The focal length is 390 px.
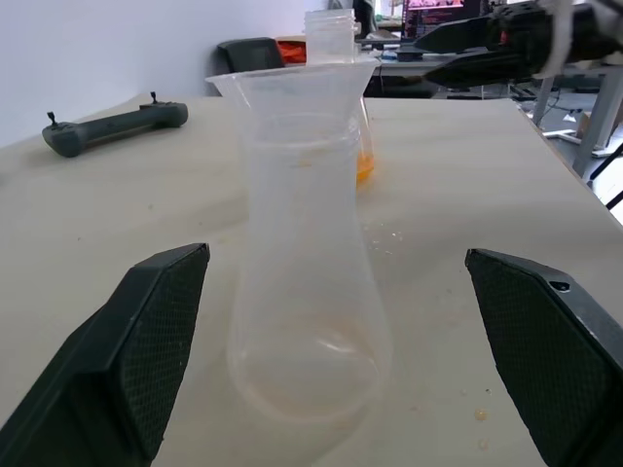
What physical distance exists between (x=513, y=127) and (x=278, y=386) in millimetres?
541

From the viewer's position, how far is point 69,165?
0.53m

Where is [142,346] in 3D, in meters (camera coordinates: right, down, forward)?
(-0.028, 0.019, 0.064)

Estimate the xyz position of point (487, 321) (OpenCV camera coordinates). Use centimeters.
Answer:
(4.4, 2.2, 9.5)

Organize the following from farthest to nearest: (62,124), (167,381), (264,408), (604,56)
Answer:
(62,124) → (604,56) → (264,408) → (167,381)

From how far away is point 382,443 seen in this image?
0.548ft

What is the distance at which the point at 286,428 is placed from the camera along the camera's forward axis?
0.17 meters

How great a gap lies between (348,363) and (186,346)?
13.7cm

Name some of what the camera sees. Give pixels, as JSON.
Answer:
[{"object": "funnel", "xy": [291, 80]}]

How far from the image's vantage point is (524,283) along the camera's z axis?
0.08 metres

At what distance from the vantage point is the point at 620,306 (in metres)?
0.23

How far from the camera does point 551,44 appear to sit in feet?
0.97

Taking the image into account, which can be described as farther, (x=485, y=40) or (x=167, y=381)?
(x=485, y=40)

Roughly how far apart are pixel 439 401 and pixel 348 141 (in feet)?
0.44

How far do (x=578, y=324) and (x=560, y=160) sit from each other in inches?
18.64

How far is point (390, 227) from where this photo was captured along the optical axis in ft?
1.09

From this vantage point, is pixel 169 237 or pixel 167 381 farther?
pixel 169 237

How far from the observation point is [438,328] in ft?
0.73
